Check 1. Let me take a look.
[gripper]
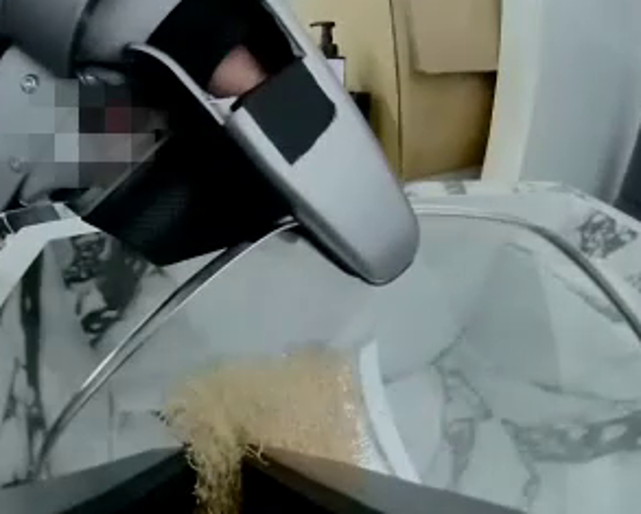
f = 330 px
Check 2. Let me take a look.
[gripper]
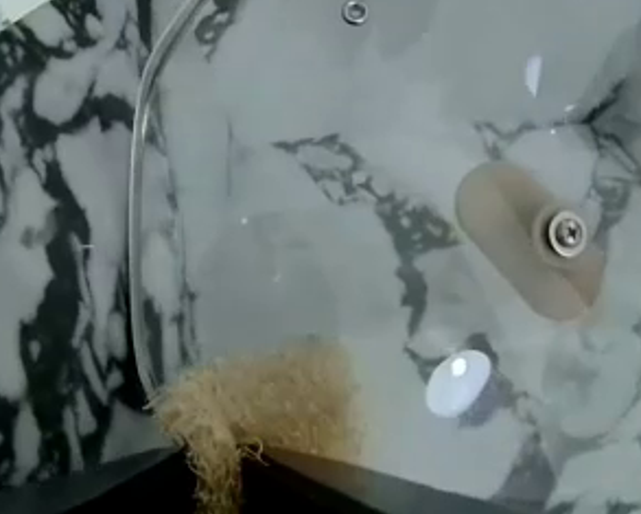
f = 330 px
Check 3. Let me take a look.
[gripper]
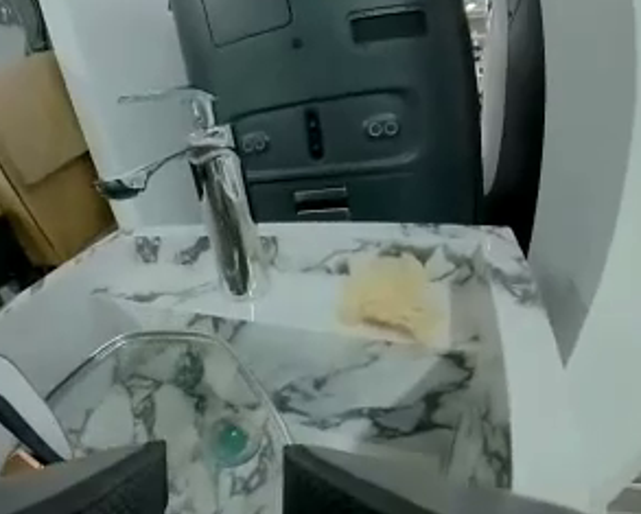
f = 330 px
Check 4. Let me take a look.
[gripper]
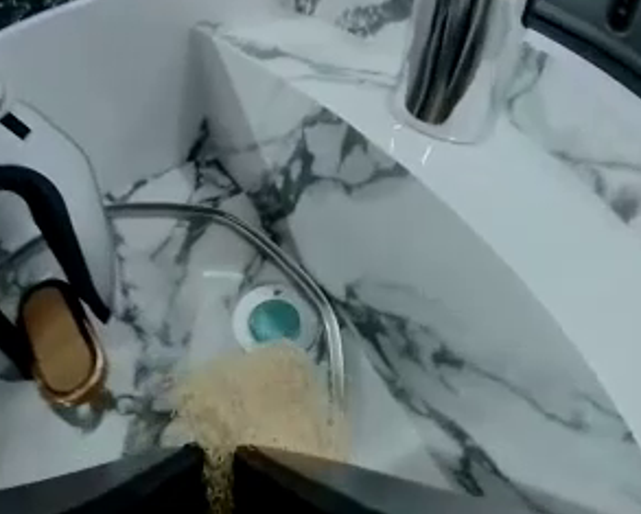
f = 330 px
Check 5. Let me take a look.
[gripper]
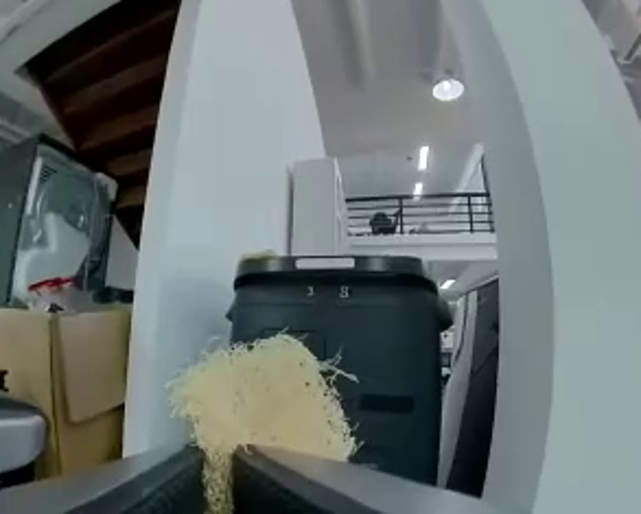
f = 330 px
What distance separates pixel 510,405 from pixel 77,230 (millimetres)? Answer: That's roughly 1932 millimeters.
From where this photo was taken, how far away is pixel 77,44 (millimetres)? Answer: Estimated at 1634 millimeters.
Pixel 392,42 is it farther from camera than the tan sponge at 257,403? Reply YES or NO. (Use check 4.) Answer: YES.
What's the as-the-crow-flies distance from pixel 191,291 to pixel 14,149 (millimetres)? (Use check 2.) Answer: I get 115 millimeters.
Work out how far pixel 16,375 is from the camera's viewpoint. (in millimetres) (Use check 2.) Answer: 59 millimeters, roughly.
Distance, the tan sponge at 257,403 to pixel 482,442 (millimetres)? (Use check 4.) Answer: Around 111 millimeters.
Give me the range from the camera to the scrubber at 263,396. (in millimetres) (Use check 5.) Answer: Maybe 121 millimeters.
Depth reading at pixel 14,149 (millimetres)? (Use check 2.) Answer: Around 64 millimeters.
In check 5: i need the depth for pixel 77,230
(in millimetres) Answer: Somewhere near 1469 millimeters.
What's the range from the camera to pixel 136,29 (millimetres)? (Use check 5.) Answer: The camera is 1546 millimeters from pixel 136,29.
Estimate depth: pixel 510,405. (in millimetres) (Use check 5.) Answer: It's roughly 567 millimeters from the lens.
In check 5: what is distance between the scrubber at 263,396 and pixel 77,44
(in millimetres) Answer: roughly 2637 millimeters
